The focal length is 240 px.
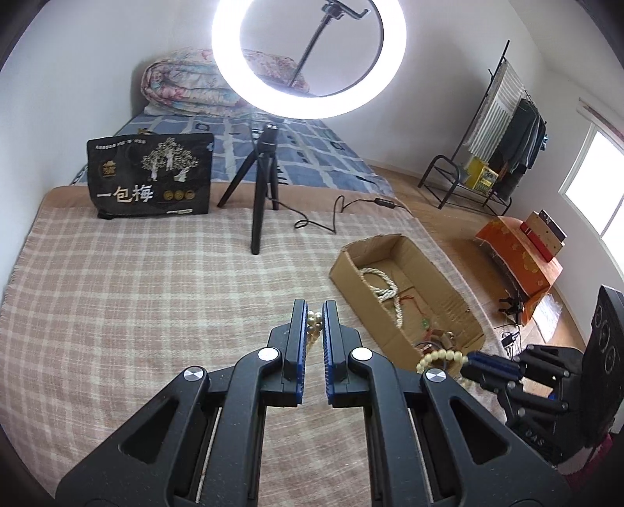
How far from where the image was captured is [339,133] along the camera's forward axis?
164.0 cm

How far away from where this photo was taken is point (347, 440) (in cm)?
21.0

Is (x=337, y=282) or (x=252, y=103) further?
(x=337, y=282)

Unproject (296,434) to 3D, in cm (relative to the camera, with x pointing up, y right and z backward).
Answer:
(-20.7, -1.7, -20.4)

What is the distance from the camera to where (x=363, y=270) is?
1.350 ft

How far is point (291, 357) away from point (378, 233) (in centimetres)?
49.0

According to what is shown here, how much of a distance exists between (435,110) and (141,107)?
6.999ft

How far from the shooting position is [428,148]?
1946 millimetres

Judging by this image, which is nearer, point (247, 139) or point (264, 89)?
point (264, 89)

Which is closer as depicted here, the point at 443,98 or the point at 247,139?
the point at 247,139

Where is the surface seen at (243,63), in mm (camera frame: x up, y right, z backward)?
(225, -86, -225)

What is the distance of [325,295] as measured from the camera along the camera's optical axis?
36.5 cm

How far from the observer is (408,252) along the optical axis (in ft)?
1.457

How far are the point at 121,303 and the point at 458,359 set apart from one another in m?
0.392

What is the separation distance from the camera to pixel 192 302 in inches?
11.08

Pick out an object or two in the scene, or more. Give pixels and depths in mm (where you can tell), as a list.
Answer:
- pearl necklace (312,325)
- bracelet (440,357)
- black tripod (261,203): 371 mm
- black bag (150,175): 319 mm
- cardboard box (346,268): 348 mm

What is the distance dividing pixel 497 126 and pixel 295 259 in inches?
87.87

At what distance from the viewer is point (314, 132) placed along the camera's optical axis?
109.3 cm
